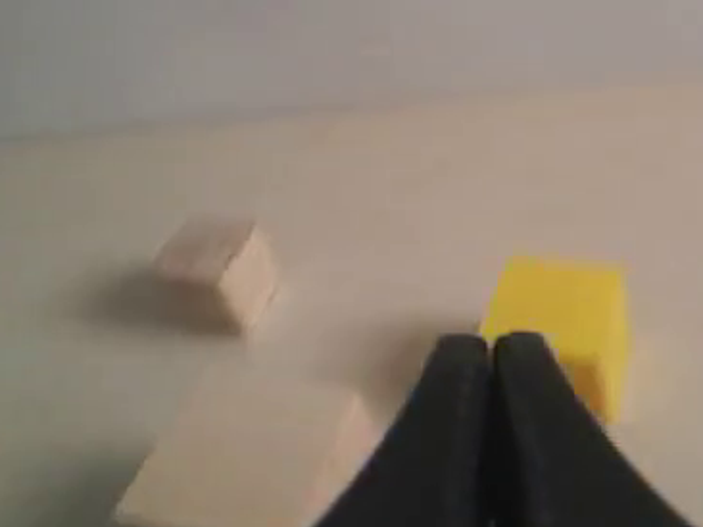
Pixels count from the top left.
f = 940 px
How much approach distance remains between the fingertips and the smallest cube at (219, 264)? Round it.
roughly 38 cm
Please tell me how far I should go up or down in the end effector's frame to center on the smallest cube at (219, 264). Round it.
down: 18 cm
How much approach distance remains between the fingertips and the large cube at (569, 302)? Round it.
roughly 30 cm
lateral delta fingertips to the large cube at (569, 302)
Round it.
right: 5 cm
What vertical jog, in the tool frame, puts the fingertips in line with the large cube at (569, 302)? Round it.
down: 16 cm
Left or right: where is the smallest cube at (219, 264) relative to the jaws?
left
